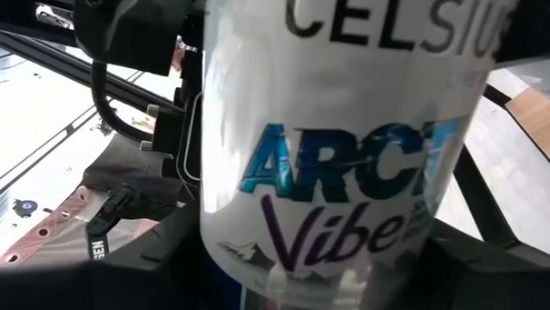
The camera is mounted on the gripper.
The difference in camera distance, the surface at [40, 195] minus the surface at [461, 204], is 203.8 centimetres.
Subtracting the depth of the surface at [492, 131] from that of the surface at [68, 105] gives 225.9 centimetres.
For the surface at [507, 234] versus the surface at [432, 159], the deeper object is the surface at [507, 234].
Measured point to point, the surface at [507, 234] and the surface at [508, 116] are 29.0 centimetres apart.
